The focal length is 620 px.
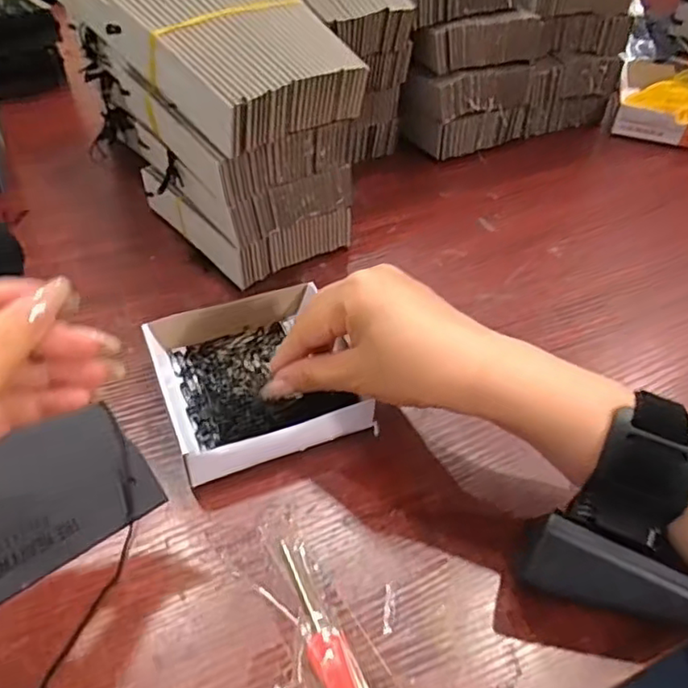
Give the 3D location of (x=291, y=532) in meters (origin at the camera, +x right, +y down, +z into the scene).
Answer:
(-0.025, 0.090, 0.294)

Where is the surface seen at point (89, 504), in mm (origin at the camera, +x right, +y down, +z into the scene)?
(-122, 77, 297)

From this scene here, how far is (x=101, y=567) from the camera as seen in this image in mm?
280

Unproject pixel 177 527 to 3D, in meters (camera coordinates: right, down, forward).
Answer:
(-0.080, 0.088, 0.296)

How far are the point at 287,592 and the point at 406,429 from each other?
0.110 m

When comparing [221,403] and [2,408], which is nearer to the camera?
[2,408]

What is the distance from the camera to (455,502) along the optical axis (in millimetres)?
309

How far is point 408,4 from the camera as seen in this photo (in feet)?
1.450

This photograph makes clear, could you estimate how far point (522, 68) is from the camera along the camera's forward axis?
514 millimetres

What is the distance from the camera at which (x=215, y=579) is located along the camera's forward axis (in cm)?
27.9

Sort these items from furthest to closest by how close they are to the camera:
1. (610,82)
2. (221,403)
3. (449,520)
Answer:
(610,82) > (221,403) > (449,520)

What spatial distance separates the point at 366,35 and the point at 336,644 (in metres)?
0.389

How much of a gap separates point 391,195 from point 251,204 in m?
0.166

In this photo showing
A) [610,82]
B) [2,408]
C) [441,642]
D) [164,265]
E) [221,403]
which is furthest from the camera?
[610,82]

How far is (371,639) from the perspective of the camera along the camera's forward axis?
10.36 inches

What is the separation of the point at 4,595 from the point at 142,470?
76 mm

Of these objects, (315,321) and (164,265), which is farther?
(164,265)

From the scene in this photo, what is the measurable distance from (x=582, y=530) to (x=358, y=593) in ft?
0.331

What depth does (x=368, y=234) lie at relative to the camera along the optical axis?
1.531ft

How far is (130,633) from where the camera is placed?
0.859ft

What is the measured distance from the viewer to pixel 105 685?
0.810 ft

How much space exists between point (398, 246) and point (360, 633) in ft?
0.904

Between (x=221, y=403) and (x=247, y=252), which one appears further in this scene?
(x=247, y=252)
